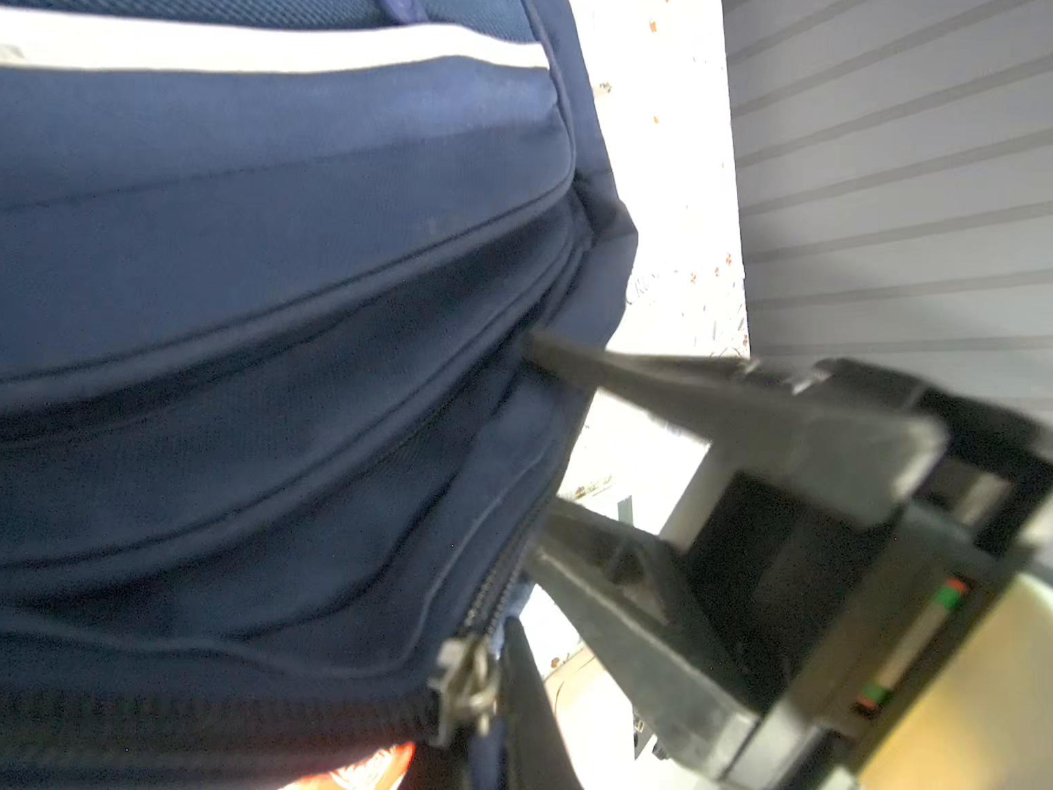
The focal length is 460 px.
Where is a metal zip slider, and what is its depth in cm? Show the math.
Pixel: (464, 680)
Edge pixels: (436, 691), (499, 689)
Span in the image = sqrt((499 - 436)**2 + (691 - 689)**2) = 63 px
Real span ~ 1.0 cm
Depth = focal length * real span / span in the image = 460 * 1.0 / 63 = 7.3 cm
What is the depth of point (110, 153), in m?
0.07
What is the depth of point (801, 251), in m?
0.55
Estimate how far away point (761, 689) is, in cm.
9.4
